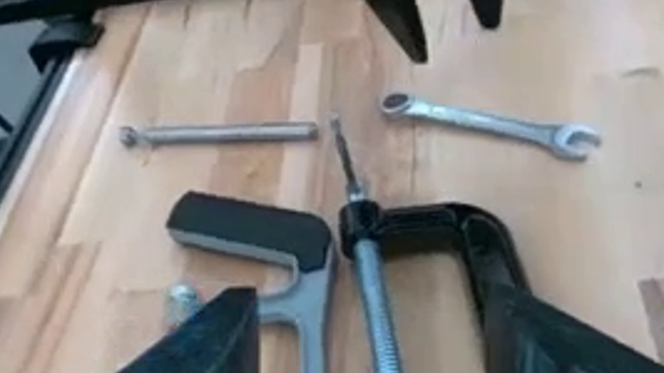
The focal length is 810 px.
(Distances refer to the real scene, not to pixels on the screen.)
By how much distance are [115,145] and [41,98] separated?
0.101 metres

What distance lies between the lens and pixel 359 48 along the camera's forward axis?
55.1cm

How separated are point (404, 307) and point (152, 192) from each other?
180 mm

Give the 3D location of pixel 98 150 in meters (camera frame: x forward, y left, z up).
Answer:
(0.523, 0.154, 0.024)

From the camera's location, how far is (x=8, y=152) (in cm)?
54.2

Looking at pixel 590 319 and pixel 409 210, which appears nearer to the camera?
pixel 590 319

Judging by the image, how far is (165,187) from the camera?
0.482 m

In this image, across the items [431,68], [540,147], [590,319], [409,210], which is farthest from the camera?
[431,68]

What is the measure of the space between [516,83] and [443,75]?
45 millimetres

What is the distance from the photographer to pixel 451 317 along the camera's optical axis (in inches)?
14.79

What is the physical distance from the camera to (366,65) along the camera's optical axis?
0.534 m

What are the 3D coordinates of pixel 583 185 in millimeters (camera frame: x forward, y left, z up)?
(420, -129, 1)

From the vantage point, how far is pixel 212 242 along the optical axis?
42.3 centimetres

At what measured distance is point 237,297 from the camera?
101 millimetres

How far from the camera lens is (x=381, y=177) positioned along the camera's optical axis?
45.3 centimetres

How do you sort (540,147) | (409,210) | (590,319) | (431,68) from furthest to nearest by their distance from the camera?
1. (431,68)
2. (540,147)
3. (409,210)
4. (590,319)

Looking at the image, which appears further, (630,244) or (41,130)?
(41,130)

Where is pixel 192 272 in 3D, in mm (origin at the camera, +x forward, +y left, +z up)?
(428, 75, -46)

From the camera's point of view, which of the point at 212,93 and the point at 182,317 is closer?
the point at 182,317

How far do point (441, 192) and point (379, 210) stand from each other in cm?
4.7

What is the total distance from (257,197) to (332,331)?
4.31 inches

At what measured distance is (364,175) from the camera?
456 mm

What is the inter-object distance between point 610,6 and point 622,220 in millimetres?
191
